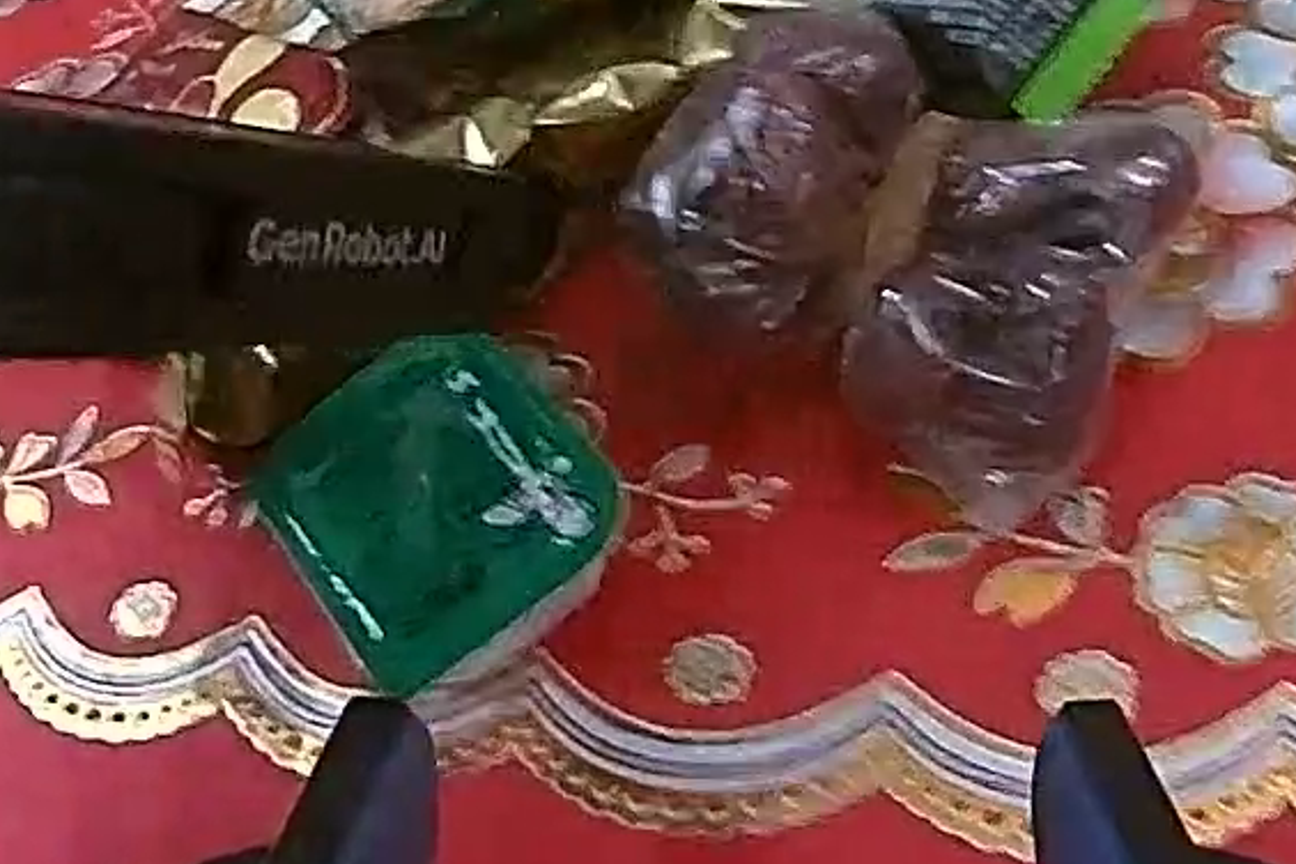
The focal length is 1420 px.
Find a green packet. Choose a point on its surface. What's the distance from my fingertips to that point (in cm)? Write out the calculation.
Where the fingertips would meet: pixel (743, 749), depth ~ 12.9 cm
Green packet: pixel (446, 504), depth ~ 19.2 cm
Forward = object depth - fingertip depth = 19.2 - 12.9 = 6.3 cm
Right of the fingertips ~ -4.0 cm
Down from the fingertips ~ -1.6 cm
Total distance = sqrt(forward**2 + right**2 + down**2) = sqrt(6.3**2 + (-4.0)**2 + (-1.6)**2) = 7.6 cm
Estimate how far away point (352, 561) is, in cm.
18.9
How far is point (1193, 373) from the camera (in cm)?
19.9
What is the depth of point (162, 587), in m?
0.217
